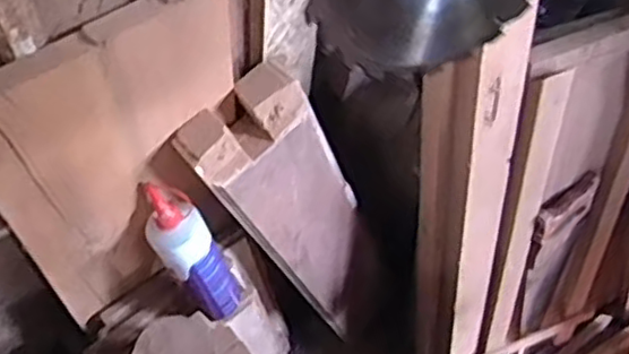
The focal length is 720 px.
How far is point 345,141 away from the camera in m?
1.089

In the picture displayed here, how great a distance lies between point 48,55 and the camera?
58.5 centimetres

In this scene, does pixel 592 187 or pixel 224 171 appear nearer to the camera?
pixel 224 171

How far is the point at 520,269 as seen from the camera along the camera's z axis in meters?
1.151

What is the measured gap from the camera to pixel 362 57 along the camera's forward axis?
41.3 cm

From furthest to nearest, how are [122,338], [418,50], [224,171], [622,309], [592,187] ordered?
[622,309] > [592,187] > [122,338] > [224,171] > [418,50]

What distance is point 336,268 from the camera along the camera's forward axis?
1151 mm

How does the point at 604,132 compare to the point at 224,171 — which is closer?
the point at 224,171

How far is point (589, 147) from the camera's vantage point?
1032 mm

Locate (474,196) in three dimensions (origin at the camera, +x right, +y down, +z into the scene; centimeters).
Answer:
(21.4, 2.6, 96.3)

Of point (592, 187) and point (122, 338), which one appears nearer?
point (122, 338)

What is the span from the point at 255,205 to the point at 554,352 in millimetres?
891

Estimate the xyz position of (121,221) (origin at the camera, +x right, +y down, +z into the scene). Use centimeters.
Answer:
(-22.1, 5.0, 82.8)

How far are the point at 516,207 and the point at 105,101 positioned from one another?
61.4 cm

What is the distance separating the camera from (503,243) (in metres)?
1.090

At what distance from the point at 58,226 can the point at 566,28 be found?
63.7 cm

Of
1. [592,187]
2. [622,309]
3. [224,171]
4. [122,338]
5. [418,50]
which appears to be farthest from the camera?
[622,309]

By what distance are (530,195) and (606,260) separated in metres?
0.501

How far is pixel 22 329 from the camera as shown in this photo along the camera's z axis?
3.402 ft

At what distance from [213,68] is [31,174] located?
20.1 centimetres

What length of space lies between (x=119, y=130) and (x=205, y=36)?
131 millimetres

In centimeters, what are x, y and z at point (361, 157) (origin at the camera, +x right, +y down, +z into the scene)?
(7.2, -3.0, 111.4)

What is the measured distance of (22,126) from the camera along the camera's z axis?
61.6 centimetres
